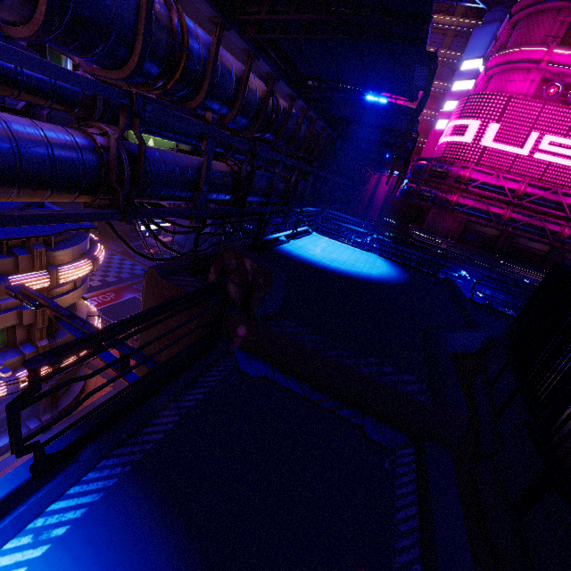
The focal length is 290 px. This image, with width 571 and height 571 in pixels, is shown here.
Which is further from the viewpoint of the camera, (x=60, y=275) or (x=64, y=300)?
(x=64, y=300)

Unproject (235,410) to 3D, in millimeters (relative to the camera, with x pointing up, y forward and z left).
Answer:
(-1708, 3891, 675)

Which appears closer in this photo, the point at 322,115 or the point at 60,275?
the point at 60,275

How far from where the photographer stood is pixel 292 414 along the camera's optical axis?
4105 mm

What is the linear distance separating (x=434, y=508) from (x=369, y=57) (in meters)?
9.35

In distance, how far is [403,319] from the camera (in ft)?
22.6

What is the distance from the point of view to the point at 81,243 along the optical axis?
45.0 ft

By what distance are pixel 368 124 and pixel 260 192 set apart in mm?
7350

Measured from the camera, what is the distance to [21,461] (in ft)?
44.8

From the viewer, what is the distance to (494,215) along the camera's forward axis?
93.9 ft

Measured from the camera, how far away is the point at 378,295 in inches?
316

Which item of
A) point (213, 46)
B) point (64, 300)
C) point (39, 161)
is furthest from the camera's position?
point (64, 300)

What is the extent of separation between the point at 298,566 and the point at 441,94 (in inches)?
2748

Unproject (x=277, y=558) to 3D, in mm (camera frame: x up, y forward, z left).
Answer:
(-2445, 2553, 76)

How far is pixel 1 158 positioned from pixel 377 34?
737 centimetres

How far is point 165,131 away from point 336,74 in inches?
226

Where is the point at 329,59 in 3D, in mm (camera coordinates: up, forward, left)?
(6461, 8156, -1262)

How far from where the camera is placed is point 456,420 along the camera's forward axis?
13.3 ft

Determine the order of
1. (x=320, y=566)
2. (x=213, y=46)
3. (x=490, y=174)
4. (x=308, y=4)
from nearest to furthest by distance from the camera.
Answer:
(x=320, y=566)
(x=308, y=4)
(x=213, y=46)
(x=490, y=174)

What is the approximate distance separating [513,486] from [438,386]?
1488mm

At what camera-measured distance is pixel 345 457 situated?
3.71 m

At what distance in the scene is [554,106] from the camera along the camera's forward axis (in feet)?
86.0

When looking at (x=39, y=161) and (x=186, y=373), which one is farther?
(x=39, y=161)
